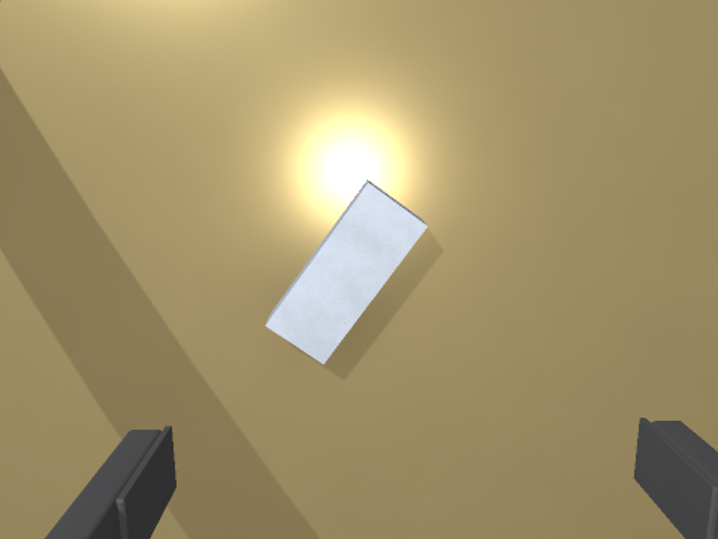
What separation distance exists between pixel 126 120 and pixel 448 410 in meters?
0.276

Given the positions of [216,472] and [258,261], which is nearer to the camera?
[258,261]

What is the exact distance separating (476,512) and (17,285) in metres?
0.345

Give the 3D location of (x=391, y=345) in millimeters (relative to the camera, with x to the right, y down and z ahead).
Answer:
(21, 50, 385)

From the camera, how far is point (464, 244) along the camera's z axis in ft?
1.214

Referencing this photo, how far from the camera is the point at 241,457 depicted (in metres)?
0.403

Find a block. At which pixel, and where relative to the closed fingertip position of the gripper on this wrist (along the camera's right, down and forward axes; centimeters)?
[346,271], offset (-1.7, -3.3, 23.5)

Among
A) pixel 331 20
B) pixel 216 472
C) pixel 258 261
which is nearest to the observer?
pixel 331 20

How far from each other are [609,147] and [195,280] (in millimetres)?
272

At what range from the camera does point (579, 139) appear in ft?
1.167

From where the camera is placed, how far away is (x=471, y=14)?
1.111 feet

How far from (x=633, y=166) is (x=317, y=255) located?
20.3cm

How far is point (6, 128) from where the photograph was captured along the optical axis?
0.352 m

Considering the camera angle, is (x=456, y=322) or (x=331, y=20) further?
(x=456, y=322)

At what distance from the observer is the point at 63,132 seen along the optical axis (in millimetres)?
352

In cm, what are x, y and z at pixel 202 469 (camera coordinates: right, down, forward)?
(-10.8, 13.8, 40.5)

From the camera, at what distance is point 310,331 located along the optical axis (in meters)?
0.354

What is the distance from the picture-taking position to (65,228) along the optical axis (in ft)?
1.200
